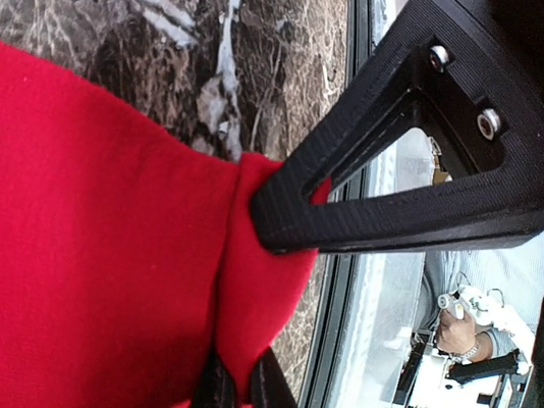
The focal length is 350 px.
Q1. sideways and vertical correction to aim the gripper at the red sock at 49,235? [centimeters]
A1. 3.2 cm left; 5.4 cm up

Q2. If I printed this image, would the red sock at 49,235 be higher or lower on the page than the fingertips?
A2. higher

